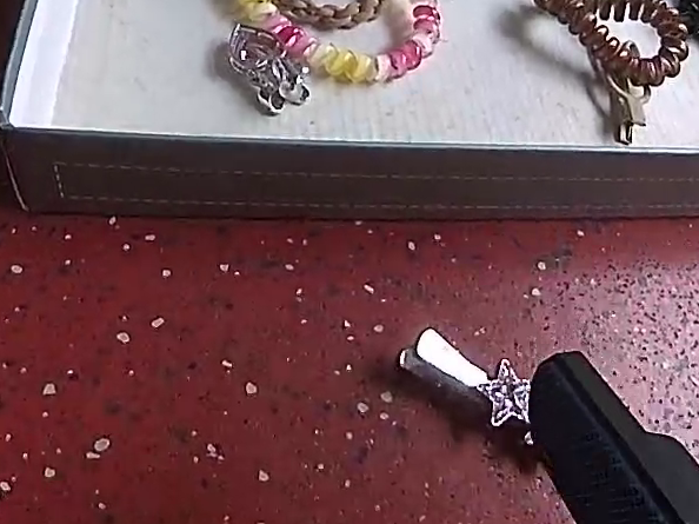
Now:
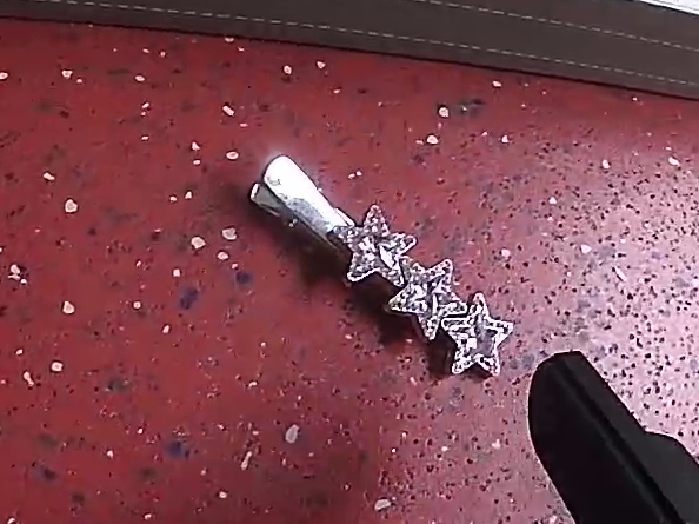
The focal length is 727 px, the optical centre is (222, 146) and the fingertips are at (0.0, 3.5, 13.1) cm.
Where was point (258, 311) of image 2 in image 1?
[418, 459]
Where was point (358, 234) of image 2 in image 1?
[494, 386]
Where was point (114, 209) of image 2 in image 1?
[289, 387]
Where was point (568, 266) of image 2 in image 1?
[653, 382]
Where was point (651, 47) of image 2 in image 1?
out of view
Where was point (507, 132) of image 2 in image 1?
[594, 275]
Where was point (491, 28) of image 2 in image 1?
[574, 191]
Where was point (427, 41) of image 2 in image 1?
[523, 207]
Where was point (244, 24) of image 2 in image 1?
[370, 210]
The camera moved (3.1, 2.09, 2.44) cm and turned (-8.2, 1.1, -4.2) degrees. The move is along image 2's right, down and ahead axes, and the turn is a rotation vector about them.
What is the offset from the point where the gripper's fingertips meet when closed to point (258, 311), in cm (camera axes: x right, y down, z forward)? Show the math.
Same point in image 1: (418, 459)
Lens distortion: too large to triangulate
Depth by eye ≈ 13.9 cm
Right of the camera = (x − centre x) × depth ÷ focal length = (258 − 222) × 13.9 ÷ 727 = 0.7 cm
Down from the camera = (y − centre y) × depth ÷ focal length = (311 − 146) × 13.9 ÷ 727 = 3.2 cm
From the fingertips = (right, down, depth) − fingertips = (0.7, 3.2, 13.9) − (0.0, 3.5, 13.1) = (0.7, -0.3, 0.8) cm
Between the fingers? maybe
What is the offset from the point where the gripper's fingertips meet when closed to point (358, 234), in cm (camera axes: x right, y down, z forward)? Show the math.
Same point in image 1: (494, 386)
Lens distortion: too large to triangulate
Depth by eye ≈ 14.0 cm
Right of the camera = (x − centre x) × depth ÷ focal length = (358 − 222) × 14.0 ÷ 727 = 2.6 cm
Down from the camera = (y − centre y) × depth ÷ focal length = (234 − 146) × 14.0 ÷ 727 = 1.7 cm
From the fingertips = (right, down, depth) − fingertips = (2.6, 1.7, 14.0) − (0.0, 3.5, 13.1) = (2.6, -1.8, 0.9) cm
Between the fingers? maybe
